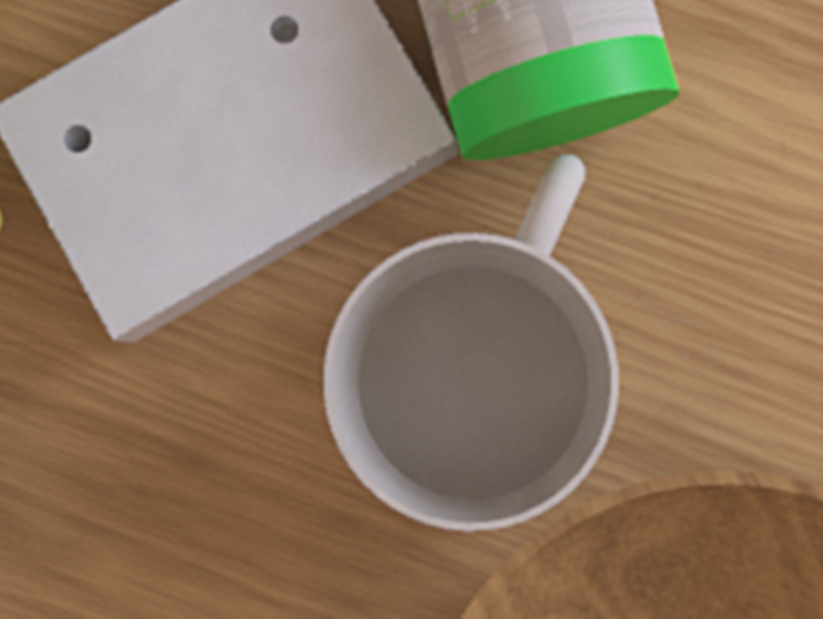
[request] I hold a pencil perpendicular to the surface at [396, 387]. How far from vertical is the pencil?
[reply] Approximately 0°.
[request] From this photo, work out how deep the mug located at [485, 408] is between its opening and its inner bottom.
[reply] Approximately 58 mm.
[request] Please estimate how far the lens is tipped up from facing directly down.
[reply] Approximately 4°.
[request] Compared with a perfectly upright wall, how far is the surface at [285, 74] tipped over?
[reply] Approximately 90°.
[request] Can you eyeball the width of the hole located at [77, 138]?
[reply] Approximately 8 mm.
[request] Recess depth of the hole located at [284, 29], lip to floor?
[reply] Approximately 10 mm.
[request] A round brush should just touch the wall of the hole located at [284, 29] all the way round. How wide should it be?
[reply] Approximately 8 mm.
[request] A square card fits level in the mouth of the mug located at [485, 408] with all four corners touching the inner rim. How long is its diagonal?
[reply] Approximately 70 mm.
